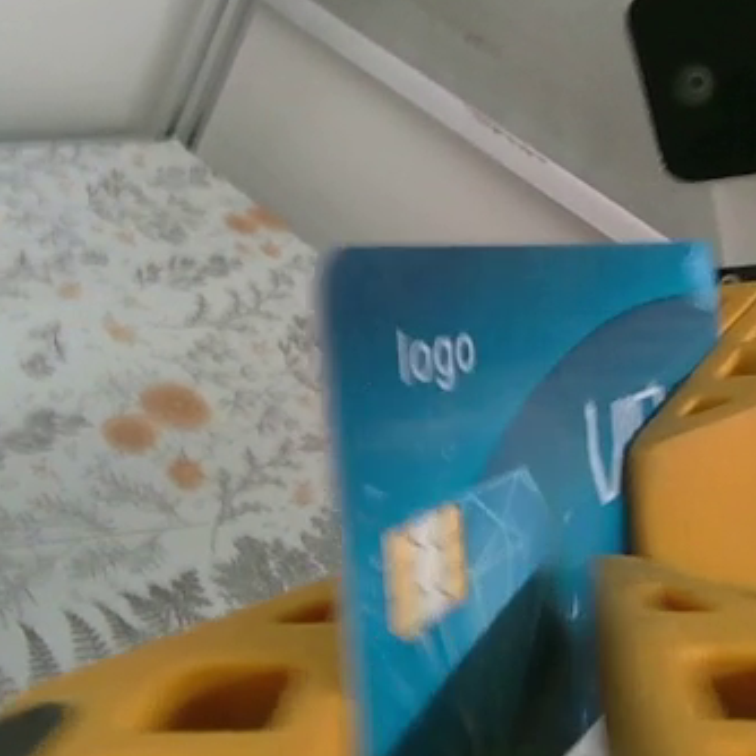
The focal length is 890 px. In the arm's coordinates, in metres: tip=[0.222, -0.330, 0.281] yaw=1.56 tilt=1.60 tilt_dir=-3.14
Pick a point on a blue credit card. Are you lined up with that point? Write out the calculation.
Blue credit card: pixel (510, 480)
Where the gripper would land if lowered straight down: (495, 606)
Gap right in the picture ≈ -0.006 m
Gap up in the picture ≈ 0.000 m
Picture right, in the arm's axes = (cos(yaw), sin(yaw)) = (cos(1.56), sin(1.56)) = (0.011, 1.000)
Picture up, in the arm's axes = (-sin(yaw), cos(yaw)) = (-1.000, 0.011)
Move = gap right × picture right + gap up × picture up = -0.006 × (0.011, 1.000) + 0.000 × (-1.000, 0.011) = (0.000, -0.006) m
New position = tip + move = (0.222, -0.330) + (0.000, -0.006) = (0.222, -0.336) m
Distance to move = √(0.000² + (-0.006)²) = 0.006 m
Lined up (within 0.02 m)? 0.006 < 0.02, so yes
